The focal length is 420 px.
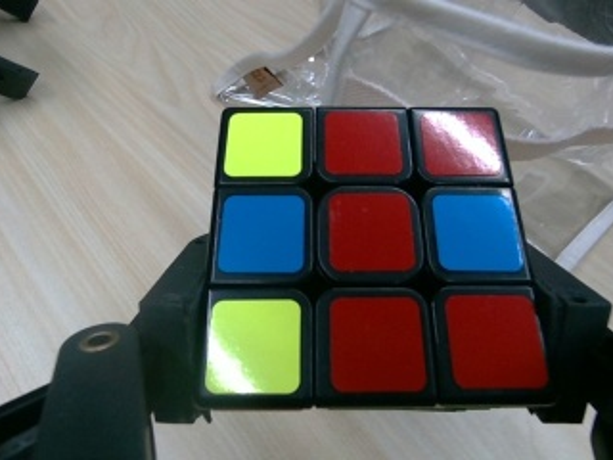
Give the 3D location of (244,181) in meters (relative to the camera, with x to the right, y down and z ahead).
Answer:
(-0.013, -0.010, 0.085)

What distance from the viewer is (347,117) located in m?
0.090

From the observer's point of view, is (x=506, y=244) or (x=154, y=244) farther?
(x=154, y=244)

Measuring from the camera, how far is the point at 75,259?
0.763 feet

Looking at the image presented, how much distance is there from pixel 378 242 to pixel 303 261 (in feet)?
0.048

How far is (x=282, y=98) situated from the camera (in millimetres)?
308

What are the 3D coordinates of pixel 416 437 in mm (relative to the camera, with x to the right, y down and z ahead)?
(53, 101, 199)

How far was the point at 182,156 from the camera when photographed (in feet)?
0.907

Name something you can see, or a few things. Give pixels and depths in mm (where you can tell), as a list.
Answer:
- clear plastic bag (525, 87)
- scrambled puzzle cube (372, 250): 78 mm

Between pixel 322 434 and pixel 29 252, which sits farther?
pixel 29 252

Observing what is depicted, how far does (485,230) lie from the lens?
80mm

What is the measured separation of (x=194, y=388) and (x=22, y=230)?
221mm

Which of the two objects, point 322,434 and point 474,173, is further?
point 322,434

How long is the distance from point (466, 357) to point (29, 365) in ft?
0.698

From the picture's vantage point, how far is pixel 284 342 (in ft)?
0.236

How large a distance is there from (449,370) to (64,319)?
0.209m

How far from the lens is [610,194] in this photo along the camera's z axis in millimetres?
288

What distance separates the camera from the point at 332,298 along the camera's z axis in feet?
0.244
